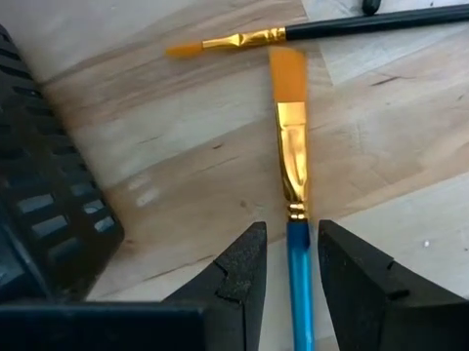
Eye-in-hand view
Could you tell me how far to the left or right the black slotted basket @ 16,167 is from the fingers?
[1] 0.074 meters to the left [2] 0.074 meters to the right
[1] 0.074 meters to the left

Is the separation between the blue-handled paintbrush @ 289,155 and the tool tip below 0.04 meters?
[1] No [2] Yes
[2] Yes

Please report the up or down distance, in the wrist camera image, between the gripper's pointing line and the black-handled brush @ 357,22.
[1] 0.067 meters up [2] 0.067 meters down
[1] 0.067 meters up

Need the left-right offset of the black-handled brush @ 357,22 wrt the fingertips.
0.018 meters to the right.

